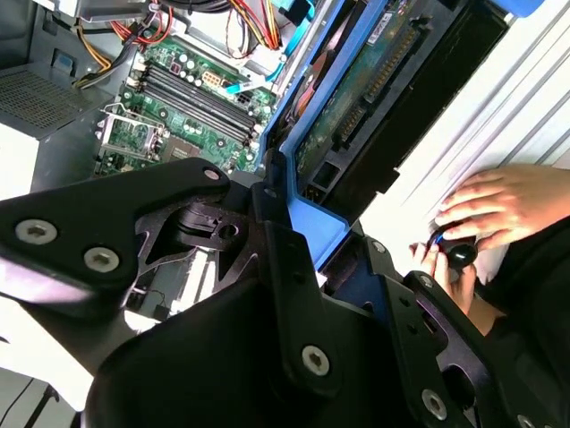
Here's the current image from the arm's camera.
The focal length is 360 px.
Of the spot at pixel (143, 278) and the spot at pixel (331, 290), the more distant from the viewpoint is the spot at pixel (143, 278).
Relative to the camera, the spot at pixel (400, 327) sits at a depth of 0.09 m.
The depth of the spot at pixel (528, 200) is 0.43 m.
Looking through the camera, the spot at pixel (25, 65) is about 0.37 m away.
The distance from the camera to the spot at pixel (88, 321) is 0.07 m.
